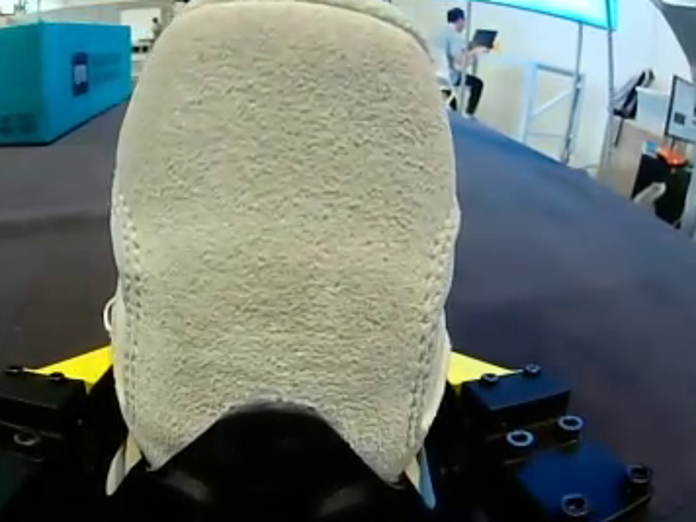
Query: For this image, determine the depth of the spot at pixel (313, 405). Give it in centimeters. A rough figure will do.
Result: 7 centimeters
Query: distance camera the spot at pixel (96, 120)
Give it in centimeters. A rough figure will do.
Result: 46 centimeters
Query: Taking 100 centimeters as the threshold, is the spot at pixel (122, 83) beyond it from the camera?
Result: no
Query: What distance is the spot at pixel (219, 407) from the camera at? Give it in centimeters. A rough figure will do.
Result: 7 centimeters
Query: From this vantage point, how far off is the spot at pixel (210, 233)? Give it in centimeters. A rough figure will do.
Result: 7 centimeters
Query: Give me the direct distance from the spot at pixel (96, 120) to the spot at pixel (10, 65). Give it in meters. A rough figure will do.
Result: 0.17 meters
